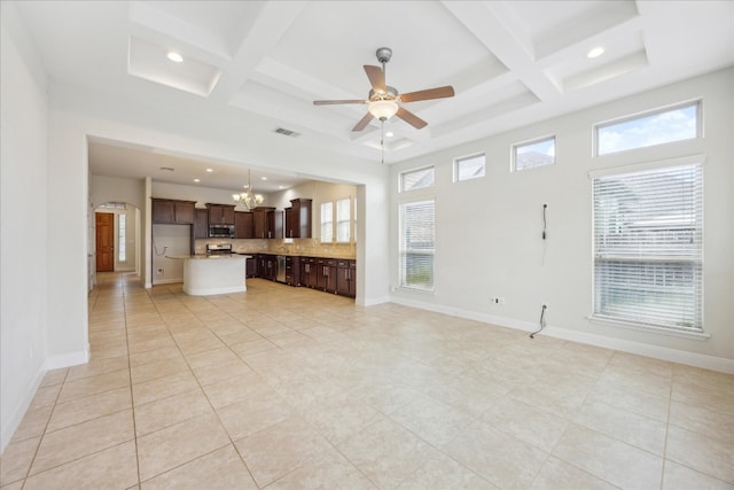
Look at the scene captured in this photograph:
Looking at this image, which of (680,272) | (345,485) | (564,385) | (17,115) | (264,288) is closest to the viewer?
(345,485)

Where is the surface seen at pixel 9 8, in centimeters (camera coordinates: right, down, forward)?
(-243, -160, 205)

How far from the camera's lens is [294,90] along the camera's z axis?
3490 millimetres

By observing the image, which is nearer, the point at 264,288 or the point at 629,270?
the point at 629,270

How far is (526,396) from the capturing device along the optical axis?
259 cm

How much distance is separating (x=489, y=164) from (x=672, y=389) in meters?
3.45

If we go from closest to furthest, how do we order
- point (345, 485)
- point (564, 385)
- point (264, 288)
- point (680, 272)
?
point (345, 485) < point (564, 385) < point (680, 272) < point (264, 288)

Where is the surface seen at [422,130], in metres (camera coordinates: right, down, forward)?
(0.88, -1.81, 4.76)

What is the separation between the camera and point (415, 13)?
8.32 feet

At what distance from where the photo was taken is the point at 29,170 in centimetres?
251

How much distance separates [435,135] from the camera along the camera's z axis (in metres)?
4.90

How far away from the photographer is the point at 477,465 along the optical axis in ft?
5.91

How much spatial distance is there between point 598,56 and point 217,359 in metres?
5.14

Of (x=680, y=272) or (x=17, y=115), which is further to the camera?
(x=680, y=272)

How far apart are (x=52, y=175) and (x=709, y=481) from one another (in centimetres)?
571

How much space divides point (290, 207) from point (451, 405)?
8521mm

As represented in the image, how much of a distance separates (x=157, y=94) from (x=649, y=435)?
545cm

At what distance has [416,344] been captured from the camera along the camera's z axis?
153 inches

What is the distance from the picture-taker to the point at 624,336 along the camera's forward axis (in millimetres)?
3639

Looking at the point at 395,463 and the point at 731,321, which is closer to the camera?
the point at 395,463

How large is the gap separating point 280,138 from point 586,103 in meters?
4.20

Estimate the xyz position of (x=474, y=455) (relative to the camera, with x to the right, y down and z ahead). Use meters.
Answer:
(0.67, 1.31, 1.89)

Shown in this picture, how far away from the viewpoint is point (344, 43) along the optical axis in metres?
2.89
